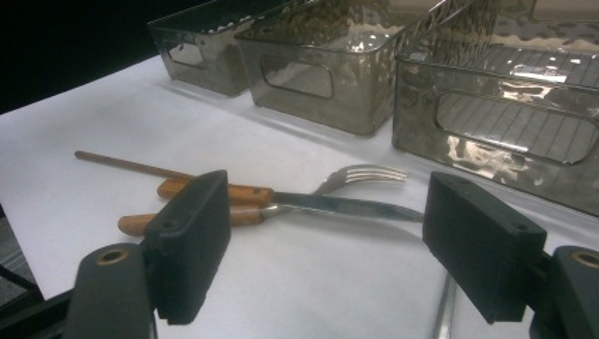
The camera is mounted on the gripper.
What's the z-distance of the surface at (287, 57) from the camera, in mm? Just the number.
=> 270
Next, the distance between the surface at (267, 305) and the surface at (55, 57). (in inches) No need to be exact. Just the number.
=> 23
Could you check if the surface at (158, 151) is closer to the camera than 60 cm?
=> Yep.
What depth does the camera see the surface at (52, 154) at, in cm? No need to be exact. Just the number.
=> 33
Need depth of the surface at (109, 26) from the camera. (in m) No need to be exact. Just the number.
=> 0.55
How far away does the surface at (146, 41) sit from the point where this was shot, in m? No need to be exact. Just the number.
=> 0.60
